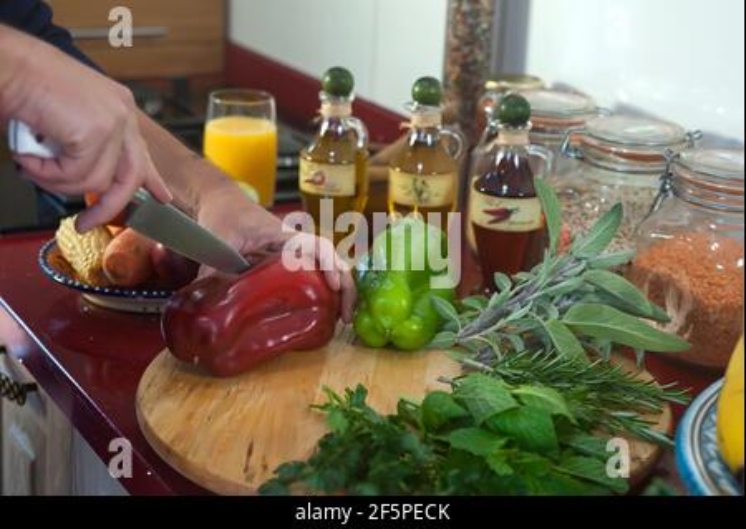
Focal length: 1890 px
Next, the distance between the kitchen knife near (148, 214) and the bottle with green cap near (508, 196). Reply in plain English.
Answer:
Estimated: 0.41 m.
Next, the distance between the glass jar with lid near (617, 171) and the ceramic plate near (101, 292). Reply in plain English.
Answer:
Estimated: 0.50 m.
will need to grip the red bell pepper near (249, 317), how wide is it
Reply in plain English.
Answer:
About 0.08 m, judging by the image.
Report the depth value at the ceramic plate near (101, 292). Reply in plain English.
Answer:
Looks like 1.79 m.
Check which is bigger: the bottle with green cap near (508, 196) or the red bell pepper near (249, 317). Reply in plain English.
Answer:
The bottle with green cap wins.
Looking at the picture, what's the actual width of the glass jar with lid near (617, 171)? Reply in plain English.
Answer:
Around 0.11 m, I'd say.
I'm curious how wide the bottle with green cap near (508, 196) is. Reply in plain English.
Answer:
Approximately 0.07 m.
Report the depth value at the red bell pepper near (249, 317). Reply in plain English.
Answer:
Maybe 1.68 m.
